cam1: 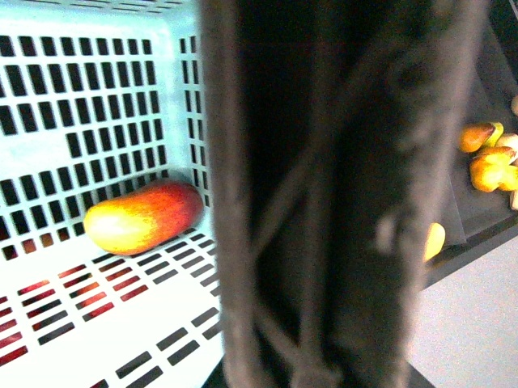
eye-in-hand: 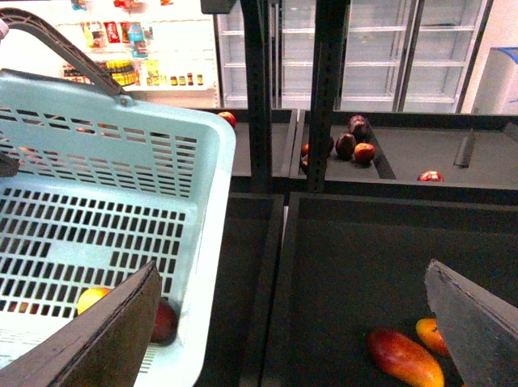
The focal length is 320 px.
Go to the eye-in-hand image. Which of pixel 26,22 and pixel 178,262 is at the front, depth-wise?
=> Pixel 26,22.
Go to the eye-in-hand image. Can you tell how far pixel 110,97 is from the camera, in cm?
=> 33.9 centimeters.
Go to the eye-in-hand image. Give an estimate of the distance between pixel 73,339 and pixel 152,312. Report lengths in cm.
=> 2.7 centimeters.
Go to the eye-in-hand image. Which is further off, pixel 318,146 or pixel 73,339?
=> Pixel 318,146.
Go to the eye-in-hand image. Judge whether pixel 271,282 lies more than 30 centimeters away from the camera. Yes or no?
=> Yes.
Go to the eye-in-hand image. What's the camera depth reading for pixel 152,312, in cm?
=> 9.2 centimeters.
